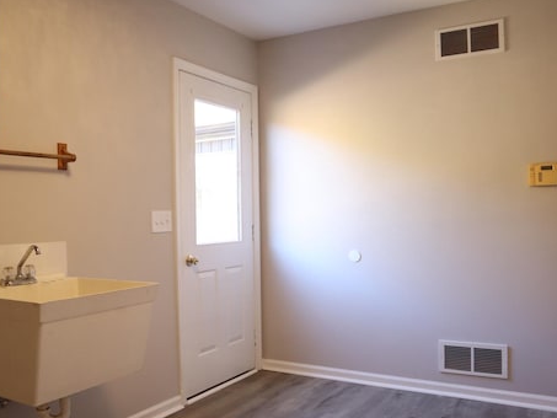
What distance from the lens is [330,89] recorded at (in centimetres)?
394

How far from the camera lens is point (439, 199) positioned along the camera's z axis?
3.59m

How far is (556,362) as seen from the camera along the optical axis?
3.29 metres

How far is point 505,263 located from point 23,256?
266cm

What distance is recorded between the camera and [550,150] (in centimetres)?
332

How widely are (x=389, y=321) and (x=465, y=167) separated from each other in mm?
1093

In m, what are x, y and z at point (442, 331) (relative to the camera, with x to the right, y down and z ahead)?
(1.02, 0.77, 3.59)

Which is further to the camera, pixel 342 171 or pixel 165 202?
pixel 342 171

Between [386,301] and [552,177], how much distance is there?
1.23 m

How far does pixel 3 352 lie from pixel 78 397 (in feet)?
2.49

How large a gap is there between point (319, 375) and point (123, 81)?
236cm

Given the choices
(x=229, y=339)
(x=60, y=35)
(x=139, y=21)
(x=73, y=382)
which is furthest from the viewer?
(x=229, y=339)

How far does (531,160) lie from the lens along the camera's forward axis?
3361 millimetres

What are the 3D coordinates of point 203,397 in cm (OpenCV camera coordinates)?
(-47, 117, 347)

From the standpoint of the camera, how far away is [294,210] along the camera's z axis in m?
4.06

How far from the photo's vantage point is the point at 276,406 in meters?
3.34

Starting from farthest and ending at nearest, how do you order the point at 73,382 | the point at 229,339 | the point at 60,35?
the point at 229,339 → the point at 60,35 → the point at 73,382

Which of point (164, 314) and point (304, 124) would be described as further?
point (304, 124)

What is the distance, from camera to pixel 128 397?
9.56ft

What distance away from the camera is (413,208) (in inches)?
144

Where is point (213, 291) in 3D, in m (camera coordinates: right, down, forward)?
(-0.43, 0.54, 3.65)

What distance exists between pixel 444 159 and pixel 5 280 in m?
2.60
